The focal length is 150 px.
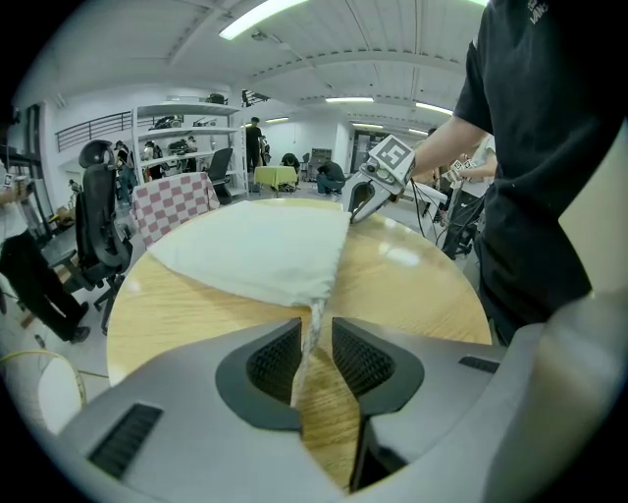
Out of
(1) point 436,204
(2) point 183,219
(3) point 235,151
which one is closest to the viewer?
(1) point 436,204

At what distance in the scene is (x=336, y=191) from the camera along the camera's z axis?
3.803 metres

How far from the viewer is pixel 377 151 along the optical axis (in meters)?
0.255

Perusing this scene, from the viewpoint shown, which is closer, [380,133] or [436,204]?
[436,204]

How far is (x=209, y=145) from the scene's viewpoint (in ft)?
13.051

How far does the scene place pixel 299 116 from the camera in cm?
438.9

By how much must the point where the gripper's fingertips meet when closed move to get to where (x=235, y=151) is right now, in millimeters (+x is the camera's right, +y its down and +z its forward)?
(-1759, -2137, 2581)

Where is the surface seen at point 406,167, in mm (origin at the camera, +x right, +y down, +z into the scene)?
(170, -146, 228)

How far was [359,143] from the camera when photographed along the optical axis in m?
5.197

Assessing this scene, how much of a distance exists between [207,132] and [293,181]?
204.6 cm

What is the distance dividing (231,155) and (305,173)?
15.417 ft

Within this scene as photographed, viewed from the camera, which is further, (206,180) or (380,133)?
(380,133)

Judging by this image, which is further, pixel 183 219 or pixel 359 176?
pixel 183 219

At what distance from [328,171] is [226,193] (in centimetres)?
277.0

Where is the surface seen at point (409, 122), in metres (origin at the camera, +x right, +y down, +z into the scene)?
(3.202, -4.185, 3.561)

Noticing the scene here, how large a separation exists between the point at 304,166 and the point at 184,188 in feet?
17.347

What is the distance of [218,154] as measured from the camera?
1.376 meters

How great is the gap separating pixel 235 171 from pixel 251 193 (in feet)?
2.368

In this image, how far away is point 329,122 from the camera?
4340 mm

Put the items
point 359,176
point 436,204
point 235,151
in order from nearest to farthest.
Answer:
point 359,176 < point 436,204 < point 235,151

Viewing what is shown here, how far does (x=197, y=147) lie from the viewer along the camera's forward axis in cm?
389.6

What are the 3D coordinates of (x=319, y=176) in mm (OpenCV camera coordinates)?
(123, -1794, 3568)

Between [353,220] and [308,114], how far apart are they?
619.1cm

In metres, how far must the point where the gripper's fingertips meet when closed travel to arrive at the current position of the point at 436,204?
1.050

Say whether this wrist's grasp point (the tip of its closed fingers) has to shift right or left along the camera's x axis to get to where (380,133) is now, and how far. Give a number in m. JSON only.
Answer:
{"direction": "right", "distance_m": 2.619}

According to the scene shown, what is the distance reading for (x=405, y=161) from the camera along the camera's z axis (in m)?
0.226
